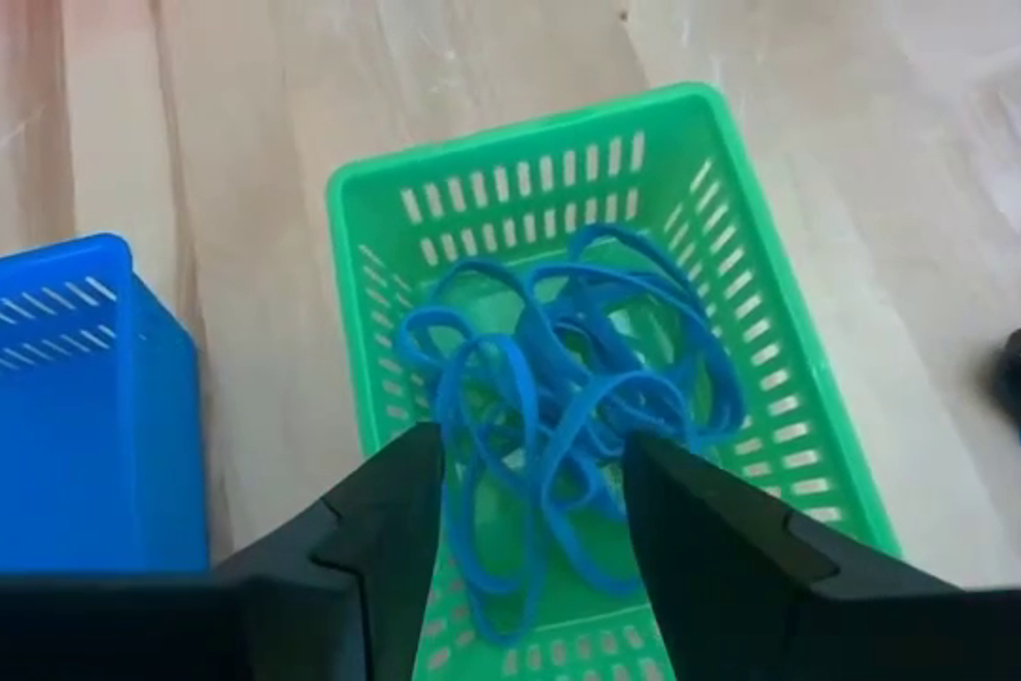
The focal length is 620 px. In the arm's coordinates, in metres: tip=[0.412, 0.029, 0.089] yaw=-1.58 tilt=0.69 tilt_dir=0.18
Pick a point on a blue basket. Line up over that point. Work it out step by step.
Blue basket: at (38, 473)
Going straight down, the gripper lands at: (558, 481)
Error right in the picture ≈ -0.182 m
Error up in the picture ≈ 0.005 m
Picture right, in the arm's axes = (cos(yaw), sin(yaw)) = (cos(-1.58), sin(-1.58)) = (-0.009, -1.000)
Picture up, in the arm's axes = (-sin(yaw), cos(yaw)) = (1.000, -0.009)
Move = error right × picture right + error up × picture up = -0.182 × (-0.009, -1.000) + 0.005 × (1.000, -0.009) = (0.007, 0.182) m
Target = tip + move = (0.412, 0.029) + (0.007, 0.182) = (0.419, 0.211) m
Length of the move = √(0.007² + 0.182²) = 0.182 m
Lined up already (within 0.02 m)? 0.182 ≥ 0.02, so no
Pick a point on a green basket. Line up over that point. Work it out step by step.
Green basket: at (632, 161)
Going straight down, the gripper lands at: (558, 481)
Error right in the picture ≈ 0.026 m
Error up in the picture ≈ 0.093 m
Picture right, in the arm's axes = (cos(yaw), sin(yaw)) = (cos(-1.58), sin(-1.58)) = (-0.009, -1.000)
Picture up, in the arm's axes = (-sin(yaw), cos(yaw)) = (1.000, -0.009)
Move = error right × picture right + error up × picture up = 0.026 × (-0.009, -1.000) + 0.093 × (1.000, -0.009) = (0.093, -0.027) m
Target = tip + move = (0.412, 0.029) + (0.093, -0.027) = (0.505, 0.002) m
Length of the move = √(0.093² + (-0.027)²) = 0.097 m
Lined up already (within 0.02 m)? 0.097 ≥ 0.02, so no
